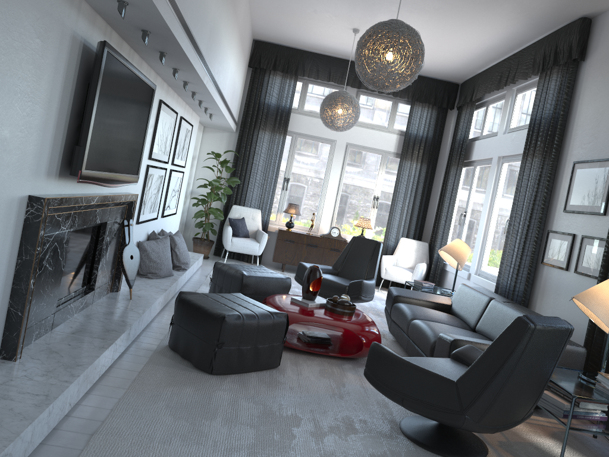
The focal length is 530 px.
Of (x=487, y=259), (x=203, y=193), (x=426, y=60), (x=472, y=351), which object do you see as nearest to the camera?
(x=472, y=351)

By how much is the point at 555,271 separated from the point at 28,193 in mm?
4267

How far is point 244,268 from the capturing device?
4.95m

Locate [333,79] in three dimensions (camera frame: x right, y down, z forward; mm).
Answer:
(441, -1916, 7900)

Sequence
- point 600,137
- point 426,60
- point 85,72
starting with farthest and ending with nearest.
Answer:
point 426,60 > point 600,137 > point 85,72

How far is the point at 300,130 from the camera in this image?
8071mm

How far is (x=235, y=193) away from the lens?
25.9 feet

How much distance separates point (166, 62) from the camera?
12.1 ft

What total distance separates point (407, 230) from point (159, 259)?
440 cm

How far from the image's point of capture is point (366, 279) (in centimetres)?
566

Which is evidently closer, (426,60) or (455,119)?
(426,60)

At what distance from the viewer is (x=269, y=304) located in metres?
4.12

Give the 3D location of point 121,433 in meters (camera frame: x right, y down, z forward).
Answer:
(-0.79, 0.97, 2.25)

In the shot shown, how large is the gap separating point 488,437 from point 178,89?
12.2 feet

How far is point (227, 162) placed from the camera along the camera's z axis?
7.46 meters

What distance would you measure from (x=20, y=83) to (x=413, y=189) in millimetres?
6587

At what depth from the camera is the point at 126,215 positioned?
3994 millimetres

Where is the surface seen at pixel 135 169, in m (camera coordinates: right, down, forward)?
(-1.18, -0.27, 3.68)

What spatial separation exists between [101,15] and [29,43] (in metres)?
0.75

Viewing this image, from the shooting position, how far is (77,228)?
312 centimetres

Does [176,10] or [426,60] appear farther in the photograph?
[426,60]

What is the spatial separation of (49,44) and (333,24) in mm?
4739

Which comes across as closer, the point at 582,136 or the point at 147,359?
the point at 147,359
